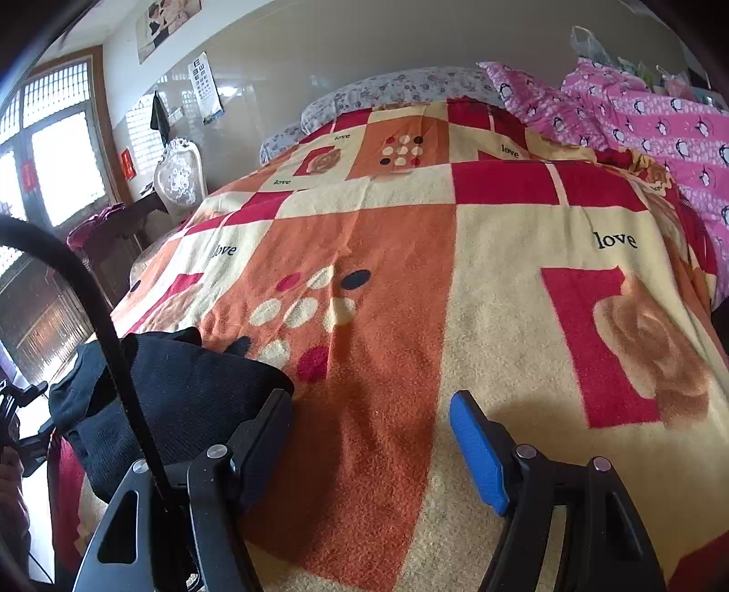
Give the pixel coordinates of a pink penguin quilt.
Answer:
[660, 123]

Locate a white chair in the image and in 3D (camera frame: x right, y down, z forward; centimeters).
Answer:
(178,177), at (-114.3, -88.7, 125.6)

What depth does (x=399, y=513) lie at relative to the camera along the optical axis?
0.098m

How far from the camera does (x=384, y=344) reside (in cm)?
18.0

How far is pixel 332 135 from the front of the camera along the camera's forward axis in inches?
30.82

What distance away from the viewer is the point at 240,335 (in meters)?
0.225

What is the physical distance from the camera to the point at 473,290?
0.205 meters

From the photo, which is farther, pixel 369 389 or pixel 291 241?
pixel 291 241

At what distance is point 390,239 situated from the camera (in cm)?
28.8

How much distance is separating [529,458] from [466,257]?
0.207 m

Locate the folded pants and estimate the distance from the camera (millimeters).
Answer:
(182, 392), 144 millimeters

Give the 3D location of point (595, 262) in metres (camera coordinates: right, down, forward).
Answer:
(0.212, -0.057, 0.192)

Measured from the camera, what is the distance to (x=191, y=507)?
0.047m

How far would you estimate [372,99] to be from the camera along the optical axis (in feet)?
2.560

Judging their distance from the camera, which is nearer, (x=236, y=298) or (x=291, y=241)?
(x=236, y=298)

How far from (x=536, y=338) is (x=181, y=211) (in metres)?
1.932

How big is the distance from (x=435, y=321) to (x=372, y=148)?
2.297ft

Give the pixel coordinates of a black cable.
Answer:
[99,318]

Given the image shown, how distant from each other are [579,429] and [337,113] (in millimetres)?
1135

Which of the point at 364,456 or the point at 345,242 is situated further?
the point at 345,242

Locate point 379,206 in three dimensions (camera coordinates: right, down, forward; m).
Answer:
(0.015, -0.141, 0.317)
